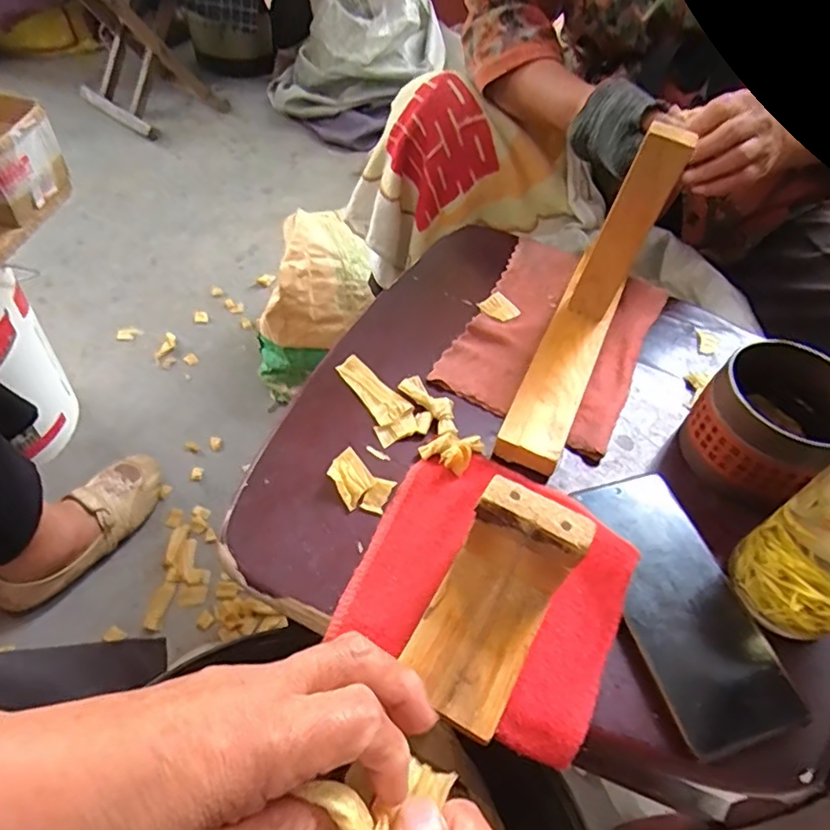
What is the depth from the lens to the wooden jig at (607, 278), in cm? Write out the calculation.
Opposite edges: (667, 124), (520, 466)
Physical size parallel to the image plane: about 25.7 cm
Size in pixels = sqrt((667 - 520)^2 + (466 - 124)^2) = 372 px
Focal length: about 580 px
Distance = focal length * physical size / size in pixels = 580 * 25.7 / 372 = 40.1 cm
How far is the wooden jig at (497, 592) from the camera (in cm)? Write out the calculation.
Opposite edges: (549, 498), (439, 714)
Physical size parallel to the image plane: about 12.7 cm
Size in pixels = sqrt((549 - 439)^2 + (714 - 498)^2) = 242 px
Distance = focal length * physical size / size in pixels = 580 * 12.7 / 242 = 30.4 cm
